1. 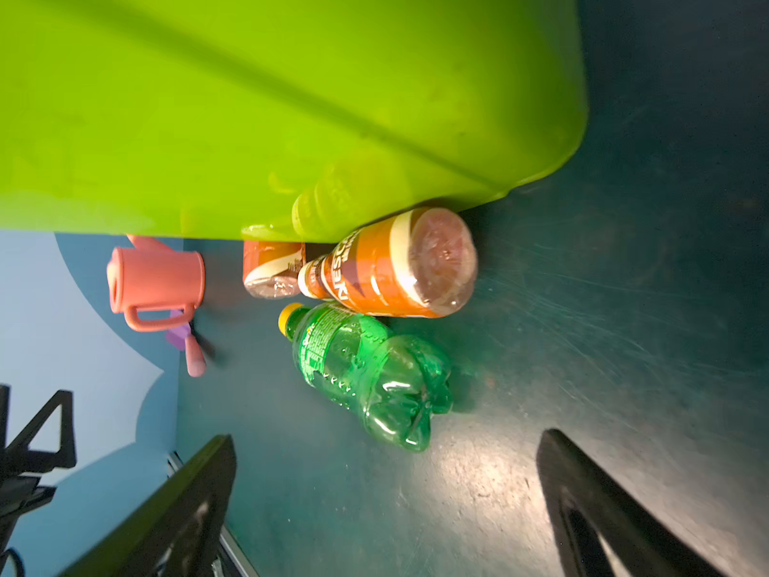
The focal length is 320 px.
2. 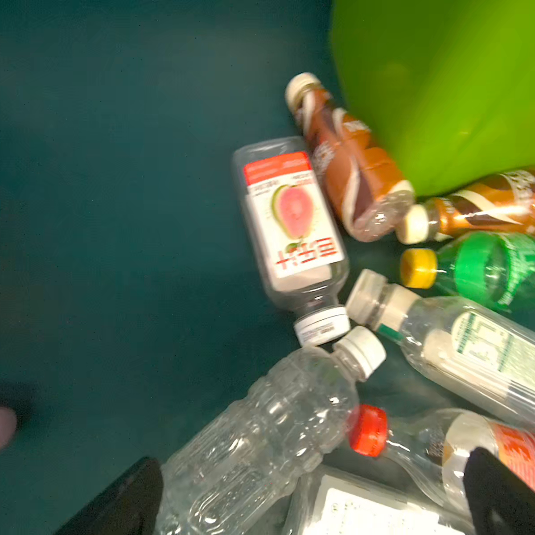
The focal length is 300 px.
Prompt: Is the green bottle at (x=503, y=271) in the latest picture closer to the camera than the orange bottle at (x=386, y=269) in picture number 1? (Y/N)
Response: N

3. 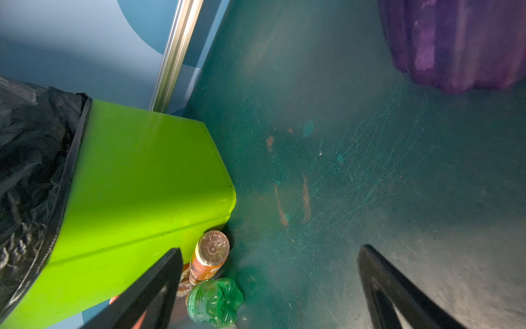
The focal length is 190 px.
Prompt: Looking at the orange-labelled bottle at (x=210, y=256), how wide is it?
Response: Roughly 52 mm

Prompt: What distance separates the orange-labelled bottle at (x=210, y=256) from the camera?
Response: Roughly 307 mm

